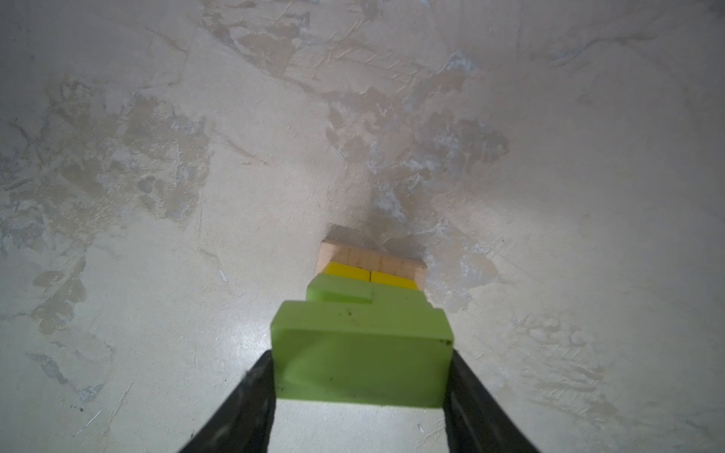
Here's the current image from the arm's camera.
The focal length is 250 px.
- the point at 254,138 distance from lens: 7.5 in.
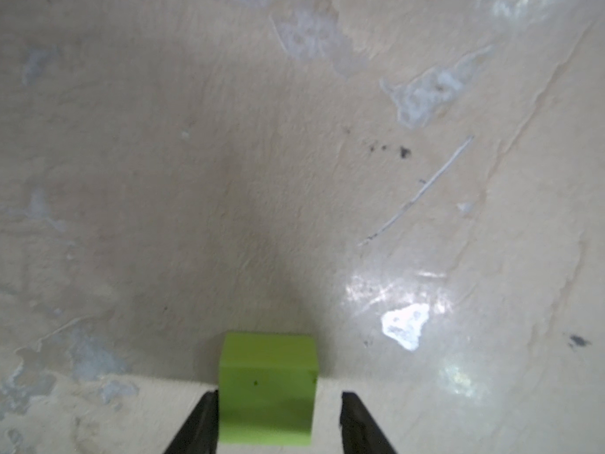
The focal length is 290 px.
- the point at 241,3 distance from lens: 2.9 in.
